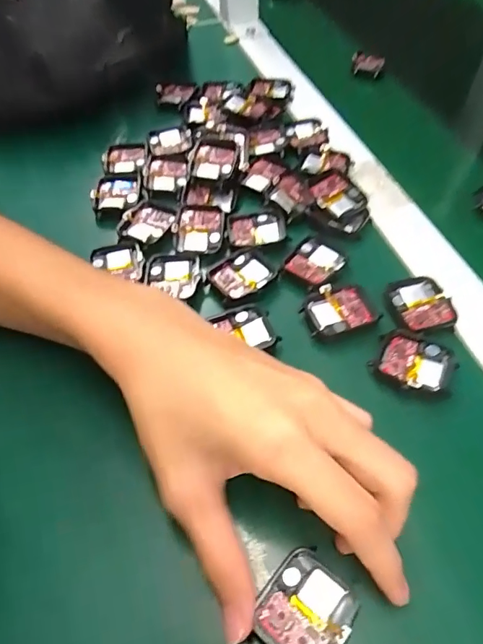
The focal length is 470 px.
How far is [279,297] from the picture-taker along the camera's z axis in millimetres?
313

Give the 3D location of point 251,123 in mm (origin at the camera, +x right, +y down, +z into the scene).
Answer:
(10, -179, 435)

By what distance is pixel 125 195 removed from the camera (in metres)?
0.385

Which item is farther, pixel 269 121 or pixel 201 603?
pixel 269 121

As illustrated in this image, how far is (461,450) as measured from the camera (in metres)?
0.247

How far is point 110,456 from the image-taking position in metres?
0.259

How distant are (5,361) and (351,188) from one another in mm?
271

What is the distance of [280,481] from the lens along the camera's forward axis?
18.4 centimetres

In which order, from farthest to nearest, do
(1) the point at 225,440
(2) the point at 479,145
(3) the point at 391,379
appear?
1. (2) the point at 479,145
2. (3) the point at 391,379
3. (1) the point at 225,440

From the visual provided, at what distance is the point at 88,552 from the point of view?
0.767ft

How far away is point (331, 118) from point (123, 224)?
0.707ft

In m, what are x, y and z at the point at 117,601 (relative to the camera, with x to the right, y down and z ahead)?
(-0.060, 0.135, 0.220)

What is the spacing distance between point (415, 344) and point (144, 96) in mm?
355

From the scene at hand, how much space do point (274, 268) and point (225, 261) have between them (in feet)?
0.115

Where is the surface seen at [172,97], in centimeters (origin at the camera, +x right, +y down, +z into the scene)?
(-6.8, -22.3, 48.1)

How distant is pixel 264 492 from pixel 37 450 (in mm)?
134

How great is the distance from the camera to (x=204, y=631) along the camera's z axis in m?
0.220

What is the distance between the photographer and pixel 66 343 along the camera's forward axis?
0.272 meters

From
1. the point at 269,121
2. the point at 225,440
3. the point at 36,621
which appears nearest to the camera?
the point at 225,440

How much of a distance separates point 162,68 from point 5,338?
348mm

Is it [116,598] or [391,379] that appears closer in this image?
[116,598]

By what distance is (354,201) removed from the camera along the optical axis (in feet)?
1.173
